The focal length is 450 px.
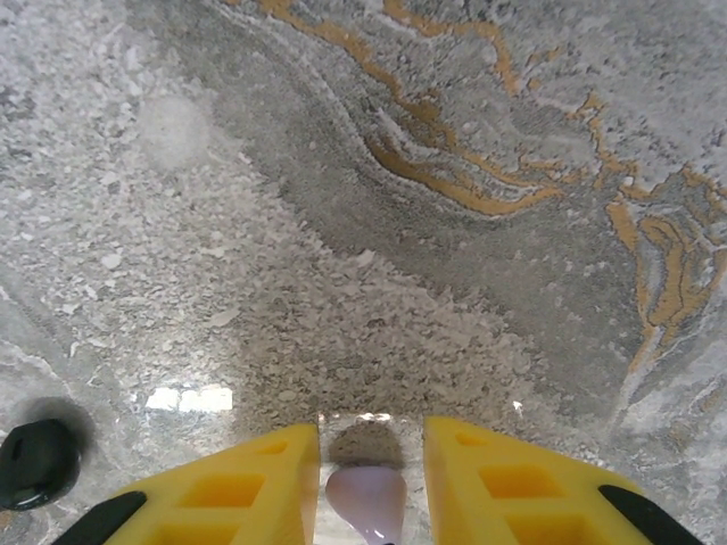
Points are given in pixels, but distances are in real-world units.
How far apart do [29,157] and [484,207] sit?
8.0 centimetres

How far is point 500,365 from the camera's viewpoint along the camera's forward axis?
8.9cm

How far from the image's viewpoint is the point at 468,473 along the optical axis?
68 millimetres

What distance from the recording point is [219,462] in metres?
0.07

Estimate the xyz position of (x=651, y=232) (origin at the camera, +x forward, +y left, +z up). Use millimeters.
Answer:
(80, -53, 7)

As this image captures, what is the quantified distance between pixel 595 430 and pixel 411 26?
0.09 metres

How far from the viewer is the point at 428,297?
0.08 m

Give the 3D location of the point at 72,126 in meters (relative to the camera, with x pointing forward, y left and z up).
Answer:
(0.075, 0.050, 0.025)

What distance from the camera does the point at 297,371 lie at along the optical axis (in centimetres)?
8.9

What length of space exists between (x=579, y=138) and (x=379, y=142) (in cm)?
3.4

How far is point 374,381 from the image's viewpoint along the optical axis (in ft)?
0.29

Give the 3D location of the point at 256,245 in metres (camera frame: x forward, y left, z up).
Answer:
(0.081, 0.020, 0.005)

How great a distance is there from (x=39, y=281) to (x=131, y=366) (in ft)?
0.08

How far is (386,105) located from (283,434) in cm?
6.2

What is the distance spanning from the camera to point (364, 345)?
0.09 metres

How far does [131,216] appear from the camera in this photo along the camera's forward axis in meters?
0.08

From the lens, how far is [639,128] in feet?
0.25
